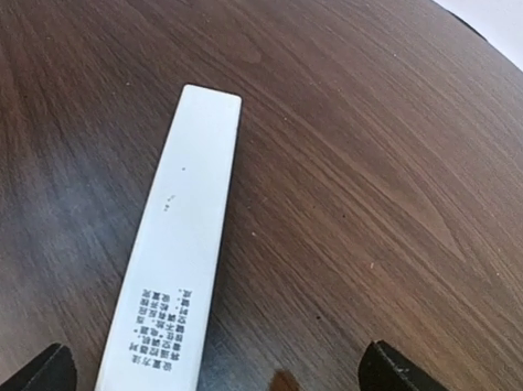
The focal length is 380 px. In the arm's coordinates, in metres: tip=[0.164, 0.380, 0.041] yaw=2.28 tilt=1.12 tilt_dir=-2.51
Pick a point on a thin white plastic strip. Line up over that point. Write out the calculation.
Thin white plastic strip: at (147, 381)
Where the gripper would land: (203, 384)
Gap right in the picture ≈ -0.020 m
Gap up in the picture ≈ -0.004 m
Picture right, in the arm's axes = (cos(yaw), sin(yaw)) = (cos(2.28), sin(2.28)) = (-0.651, 0.759)
Picture up, in the arm's axes = (-sin(yaw), cos(yaw)) = (-0.759, -0.651)
Move = gap right × picture right + gap up × picture up = -0.020 × (-0.651, 0.759) + (-0.004) × (-0.759, -0.651) = (0.016, -0.013) m
Goal = tip + move = (0.164, 0.380) + (0.016, -0.013) = (0.180, 0.367) m
Length of the move = √(0.016² + (-0.013)²) = 0.021 m
Lined up before the move (within 0.02 m)? 0.021 ≥ 0.02, so no
